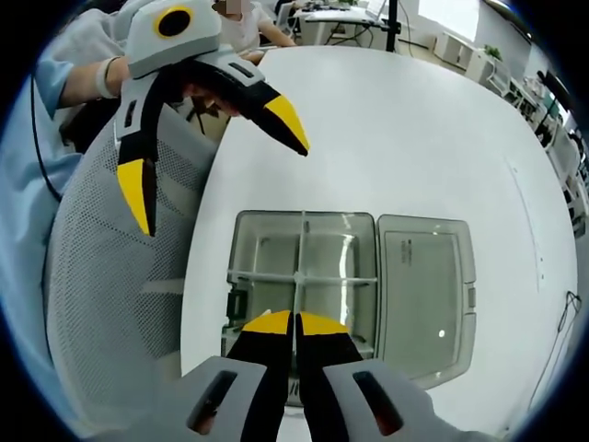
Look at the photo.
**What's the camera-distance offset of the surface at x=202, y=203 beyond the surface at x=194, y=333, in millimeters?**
60 millimetres

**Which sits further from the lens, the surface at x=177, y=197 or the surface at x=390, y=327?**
The surface at x=177, y=197

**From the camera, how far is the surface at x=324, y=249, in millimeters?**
191 millimetres

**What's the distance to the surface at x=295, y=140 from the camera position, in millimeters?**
128 millimetres

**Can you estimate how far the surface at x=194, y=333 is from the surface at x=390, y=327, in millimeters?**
198 millimetres

